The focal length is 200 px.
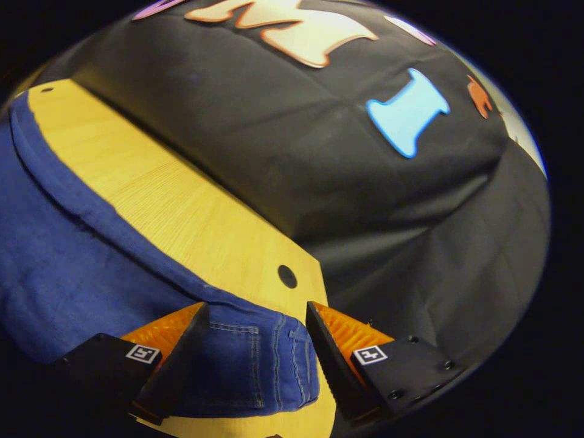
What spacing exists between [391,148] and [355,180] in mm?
117

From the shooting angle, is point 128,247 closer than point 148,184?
Yes

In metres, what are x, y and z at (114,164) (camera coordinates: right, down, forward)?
(-0.251, -0.095, 0.180)

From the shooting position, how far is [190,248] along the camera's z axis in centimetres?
21.9

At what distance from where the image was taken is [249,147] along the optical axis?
31.0 centimetres

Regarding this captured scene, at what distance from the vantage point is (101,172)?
0.508 feet

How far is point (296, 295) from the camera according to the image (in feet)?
1.10

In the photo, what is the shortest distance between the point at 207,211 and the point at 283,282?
0.20 m

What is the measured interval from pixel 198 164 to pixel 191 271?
242 millimetres

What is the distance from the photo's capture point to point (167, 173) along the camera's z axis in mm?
271

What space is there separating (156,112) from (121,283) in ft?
1.07

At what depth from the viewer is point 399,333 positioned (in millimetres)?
485

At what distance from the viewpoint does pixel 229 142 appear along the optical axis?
297mm

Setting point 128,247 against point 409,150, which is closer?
point 128,247

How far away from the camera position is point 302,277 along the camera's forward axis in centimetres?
40.2

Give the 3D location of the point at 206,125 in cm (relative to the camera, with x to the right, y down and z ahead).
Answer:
(-13.8, -18.5, 27.0)

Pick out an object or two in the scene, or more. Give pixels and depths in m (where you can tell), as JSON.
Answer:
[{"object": "jeans", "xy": [71, 255]}, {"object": "black cloth wall", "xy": [357, 183], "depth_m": 0.386}, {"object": "stitched pocket", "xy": [236, 359], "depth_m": 0.148}]

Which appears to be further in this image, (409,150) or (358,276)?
(358,276)
